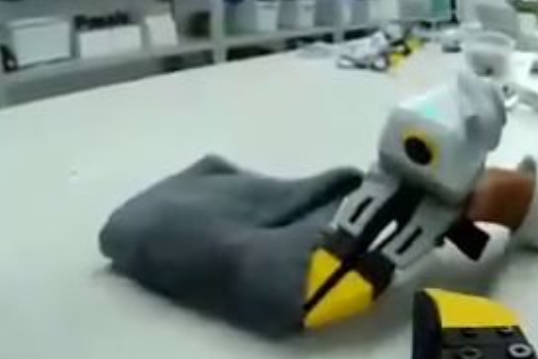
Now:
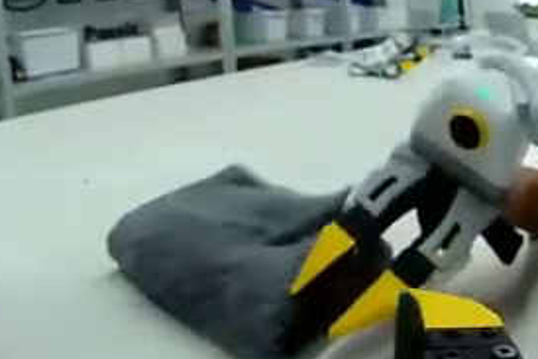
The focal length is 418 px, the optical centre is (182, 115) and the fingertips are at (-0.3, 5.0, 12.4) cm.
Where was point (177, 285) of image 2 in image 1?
[171, 272]
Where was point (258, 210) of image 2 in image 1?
[244, 196]
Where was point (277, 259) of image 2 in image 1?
[272, 243]
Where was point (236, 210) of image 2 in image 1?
[223, 198]
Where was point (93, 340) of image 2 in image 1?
[87, 328]
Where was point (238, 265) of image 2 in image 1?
[232, 250]
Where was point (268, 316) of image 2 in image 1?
[260, 298]
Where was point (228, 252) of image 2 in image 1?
[222, 238]
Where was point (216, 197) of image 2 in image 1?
[202, 186]
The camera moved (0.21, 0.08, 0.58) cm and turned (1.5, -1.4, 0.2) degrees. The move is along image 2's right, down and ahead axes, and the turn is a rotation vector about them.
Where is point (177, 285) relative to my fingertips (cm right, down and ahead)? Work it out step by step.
In image 1: (171, 272)
Lens distortion: small
Corrected for the turn = (171, 272) rotated by (-1.5, 1.4, -0.2) degrees = (182, 285)
Parallax in x = 182 - 177 = 5 px, too small to triangulate
Depth ≈ 28.7 cm
Right of the camera ≈ -0.3 cm
Down from the camera ≈ 12.4 cm
From the fingertips = (right, down, depth) - fingertips = (-0.3, 12.4, 28.7) - (-0.3, 5.0, 12.4) = (0.0, 7.4, 16.3) cm
Would the fingertips close on that exact spot? no
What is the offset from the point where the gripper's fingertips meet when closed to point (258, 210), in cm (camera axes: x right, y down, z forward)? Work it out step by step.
In image 1: (244, 196)
Lens distortion: small
Corrected for the turn = (244, 196) rotated by (-1.5, 1.4, -0.2) degrees = (255, 208)
Parallax in x = 255 - 258 = -3 px, too small to triangulate
Depth ≈ 34.3 cm
Right of the camera ≈ 6.4 cm
Down from the camera ≈ 8.1 cm
From the fingertips = (right, down, depth) - fingertips = (6.4, 8.1, 34.3) - (-0.3, 5.0, 12.4) = (6.7, 3.1, 21.9) cm
Would the fingertips close on that exact spot? no
